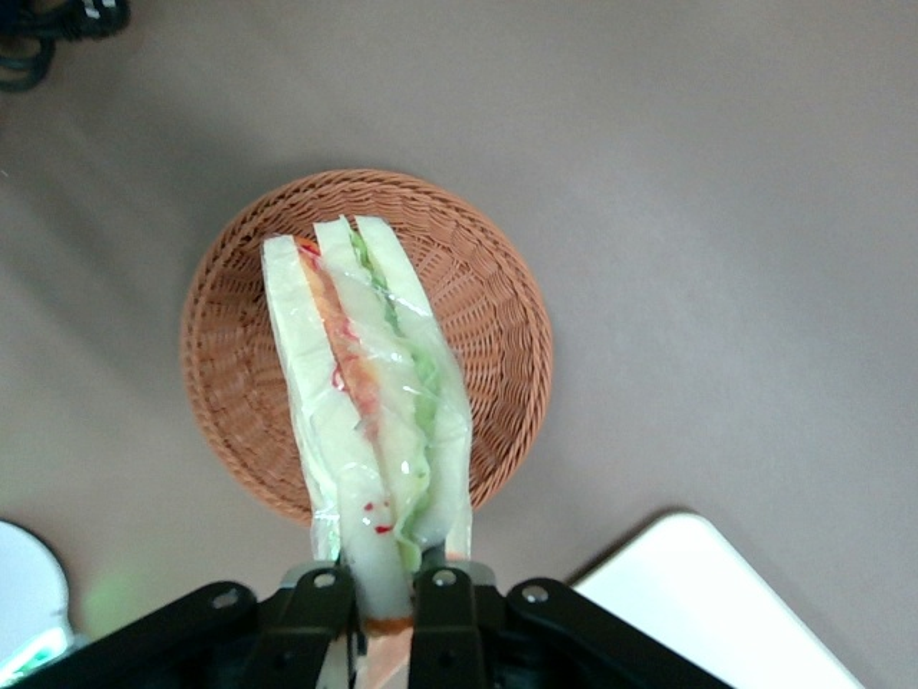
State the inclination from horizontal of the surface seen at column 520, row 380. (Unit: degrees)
approximately 62°
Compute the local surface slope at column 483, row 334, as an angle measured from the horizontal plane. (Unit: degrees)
approximately 4°
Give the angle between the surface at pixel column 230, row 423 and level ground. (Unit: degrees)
approximately 63°
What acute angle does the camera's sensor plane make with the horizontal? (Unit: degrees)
approximately 12°
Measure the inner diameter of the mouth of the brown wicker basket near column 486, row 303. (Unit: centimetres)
approximately 26.7 centimeters
